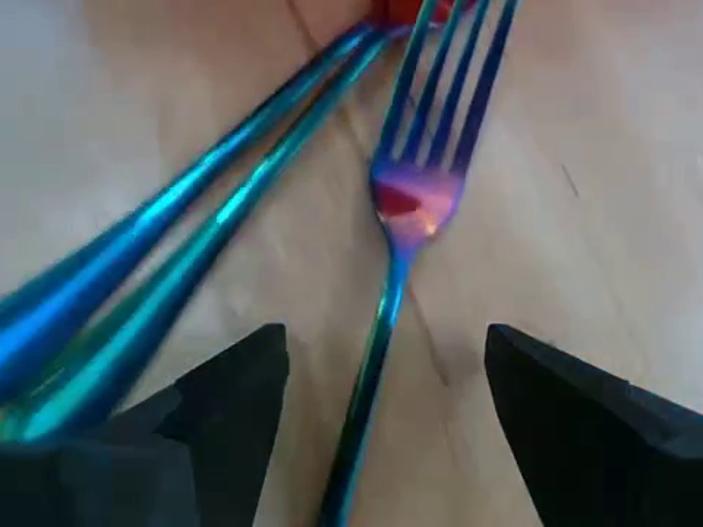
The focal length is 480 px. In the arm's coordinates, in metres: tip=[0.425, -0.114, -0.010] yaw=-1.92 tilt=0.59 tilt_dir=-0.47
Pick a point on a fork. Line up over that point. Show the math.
Fork: pixel (393, 220)
Going straight down, the gripper lands at: (392, 345)
Gap right in the image ≈ 0.000 m
Gap up in the image ≈ 0.028 m
Image right, in the arm's axes = (cos(yaw), sin(yaw)) = (cos(-1.92), sin(-1.92)) = (-0.342, -0.940)
Image up, in the arm's axes = (-sin(yaw), cos(yaw)) = (0.940, -0.342)
Move = gap right * image right + gap up * image up = 0.000 * (-0.342, -0.940) + 0.028 * (0.940, -0.342) = (0.026, -0.010) m
New position = tip + move = (0.425, -0.114) + (0.026, -0.010) = (0.451, -0.124) m
Length of the move = sqrt(0.026^2 + (-0.010)^2) = 0.028 m
Lined up already (within 0.02 m)? 0.028 >= 0.02, so no
